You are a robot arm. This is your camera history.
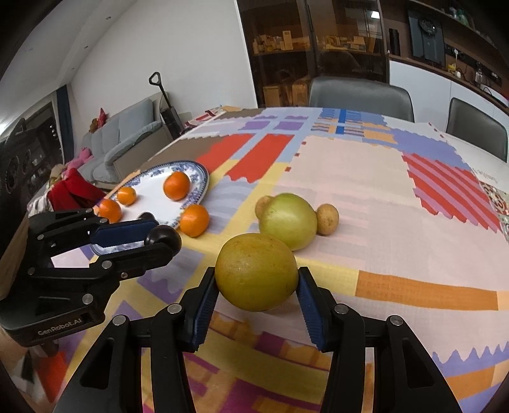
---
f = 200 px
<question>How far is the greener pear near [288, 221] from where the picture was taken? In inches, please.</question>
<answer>approx. 5.8 inches</answer>
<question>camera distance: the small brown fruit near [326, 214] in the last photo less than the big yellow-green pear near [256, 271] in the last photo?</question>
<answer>no</answer>
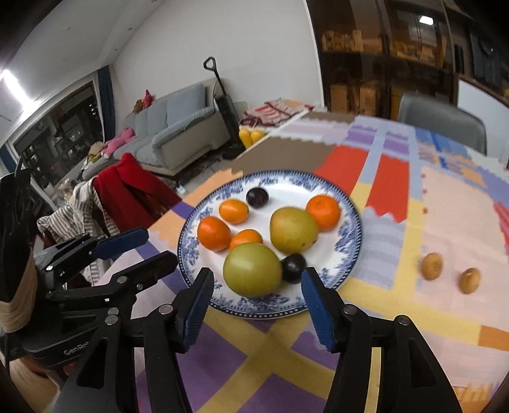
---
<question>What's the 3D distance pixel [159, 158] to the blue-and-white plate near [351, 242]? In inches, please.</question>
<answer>approx. 70.7 inches</answer>
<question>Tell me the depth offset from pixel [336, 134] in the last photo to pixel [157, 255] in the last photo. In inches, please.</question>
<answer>approx. -10.8 inches</answer>
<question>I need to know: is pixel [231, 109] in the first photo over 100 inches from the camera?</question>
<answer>no</answer>
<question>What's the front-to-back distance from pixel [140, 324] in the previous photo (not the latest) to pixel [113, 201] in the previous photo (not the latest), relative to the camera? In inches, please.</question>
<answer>approx. 6.9 inches</answer>
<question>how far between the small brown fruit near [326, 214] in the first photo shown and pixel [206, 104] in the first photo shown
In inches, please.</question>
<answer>approx. 74.3 inches</answer>
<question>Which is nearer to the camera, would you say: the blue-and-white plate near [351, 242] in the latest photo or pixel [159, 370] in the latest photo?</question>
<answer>pixel [159, 370] in the latest photo</answer>
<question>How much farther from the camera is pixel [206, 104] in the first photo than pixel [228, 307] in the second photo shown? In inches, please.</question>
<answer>56.6 inches</answer>
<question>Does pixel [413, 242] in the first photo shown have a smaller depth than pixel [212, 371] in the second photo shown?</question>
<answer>no</answer>
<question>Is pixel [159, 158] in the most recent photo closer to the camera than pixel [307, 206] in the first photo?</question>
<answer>no</answer>
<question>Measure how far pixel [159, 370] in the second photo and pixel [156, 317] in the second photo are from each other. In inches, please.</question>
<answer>approx. 1.1 inches</answer>
